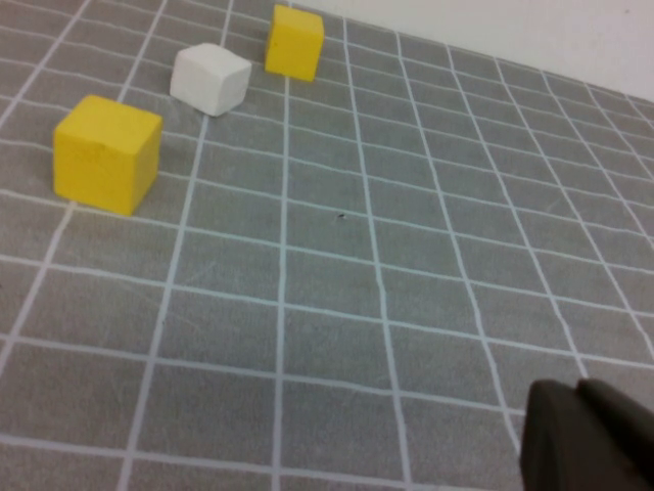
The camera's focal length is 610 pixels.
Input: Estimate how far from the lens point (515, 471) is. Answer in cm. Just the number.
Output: 23.0
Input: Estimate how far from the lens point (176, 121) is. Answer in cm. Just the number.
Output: 32.4
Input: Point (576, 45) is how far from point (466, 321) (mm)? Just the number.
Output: 336
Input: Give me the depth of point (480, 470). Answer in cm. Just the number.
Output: 22.6
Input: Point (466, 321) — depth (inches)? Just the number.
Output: 11.0
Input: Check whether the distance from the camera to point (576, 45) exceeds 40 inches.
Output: No
